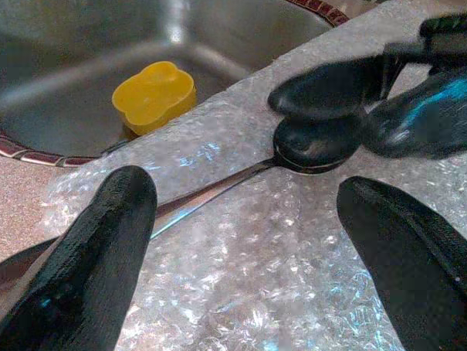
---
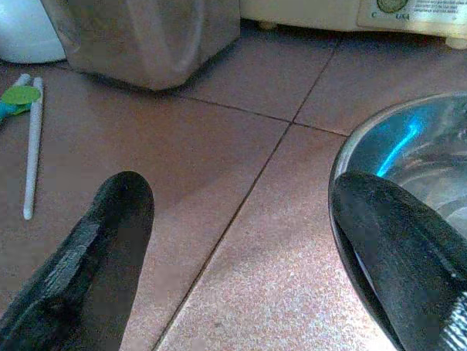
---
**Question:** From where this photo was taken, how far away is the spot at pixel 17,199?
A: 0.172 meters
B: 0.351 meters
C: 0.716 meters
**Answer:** A

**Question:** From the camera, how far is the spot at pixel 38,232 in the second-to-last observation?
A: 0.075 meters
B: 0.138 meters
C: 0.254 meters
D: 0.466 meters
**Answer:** B

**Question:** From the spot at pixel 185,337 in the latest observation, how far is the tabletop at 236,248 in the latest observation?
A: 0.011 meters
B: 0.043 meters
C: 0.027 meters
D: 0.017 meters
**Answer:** B

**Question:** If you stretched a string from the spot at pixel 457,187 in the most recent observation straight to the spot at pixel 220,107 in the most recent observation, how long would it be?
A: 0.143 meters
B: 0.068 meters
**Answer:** A

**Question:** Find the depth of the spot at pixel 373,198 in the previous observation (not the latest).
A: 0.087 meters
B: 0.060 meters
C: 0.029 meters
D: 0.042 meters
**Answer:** A

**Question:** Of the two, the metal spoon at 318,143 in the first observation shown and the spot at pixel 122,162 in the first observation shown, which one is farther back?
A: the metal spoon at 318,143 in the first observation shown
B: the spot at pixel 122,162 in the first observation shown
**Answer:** A

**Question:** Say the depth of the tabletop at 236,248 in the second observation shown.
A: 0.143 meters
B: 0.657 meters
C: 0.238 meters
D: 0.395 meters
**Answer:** A

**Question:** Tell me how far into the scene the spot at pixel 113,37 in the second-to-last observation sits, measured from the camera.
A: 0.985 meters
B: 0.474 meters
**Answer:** B

